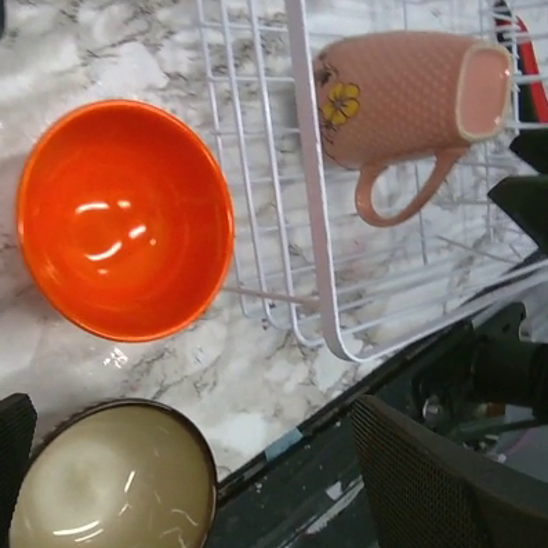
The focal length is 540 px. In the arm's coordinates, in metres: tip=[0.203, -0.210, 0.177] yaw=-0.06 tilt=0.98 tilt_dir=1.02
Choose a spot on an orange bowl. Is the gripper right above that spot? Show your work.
Orange bowl: at (123, 193)
Spot straight below the gripper: (22, 360)
Gap right in the image ≈ 0.044 m
Gap up in the image ≈ 0.087 m
Image right, in the arm's axes = (cos(yaw), sin(yaw)) = (cos(-0.06), sin(-0.06)) = (0.998, -0.060)
Image up, in the arm's axes = (-sin(yaw), cos(yaw)) = (0.060, 0.998)
Move = gap right · image right + gap up · image up = 0.044 · (0.998, -0.060) + 0.087 · (0.060, 0.998) = (0.049, 0.084) m
Target = tip + move = (0.203, -0.210) + (0.049, 0.084) = (0.252, -0.126) m
Distance to move = √(0.049² + 0.084²) = 0.097 m
Lined up (within 0.02 m)? 0.097 ≥ 0.02, so no
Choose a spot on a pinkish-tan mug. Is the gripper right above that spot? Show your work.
Pinkish-tan mug: at (399, 95)
Spot straight below the gripper: (22, 360)
Gap right in the image ≈ 0.186 m
Gap up in the image ≈ 0.149 m
Image right, in the arm's axes = (cos(yaw), sin(yaw)) = (cos(-0.06), sin(-0.06)) = (0.998, -0.060)
Image up, in the arm's axes = (-sin(yaw), cos(yaw)) = (0.060, 0.998)
Move = gap right · image right + gap up · image up = 0.186 · (0.998, -0.060) + 0.149 · (0.060, 0.998) = (0.195, 0.138) m
Target = tip + move = (0.203, -0.210) + (0.195, 0.138) = (0.398, -0.072) m
Distance to move = √(0.195² + 0.138²) = 0.239 m
Lined up (within 0.02 m)? 0.239 ≥ 0.02, so no
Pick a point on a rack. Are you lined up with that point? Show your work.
Rack: at (356, 289)
Spot straight below the gripper: (22, 360)
Gap right in the image ≈ 0.261 m
Gap up in the image ≈ 0.044 m
Image right, in the arm's axes = (cos(yaw), sin(yaw)) = (cos(-0.06), sin(-0.06)) = (0.998, -0.060)
Image up, in the arm's axes = (-sin(yaw), cos(yaw)) = (0.060, 0.998)
Move = gap right · image right + gap up · image up = 0.261 · (0.998, -0.060) + 0.044 · (0.060, 0.998) = (0.263, 0.028) m
Target = tip + move = (0.203, -0.210) + (0.263, 0.028) = (0.466, -0.182) m
Distance to move = √(0.263² + 0.028²) = 0.264 m
Lined up (within 0.02 m)? 0.264 ≥ 0.02, so no
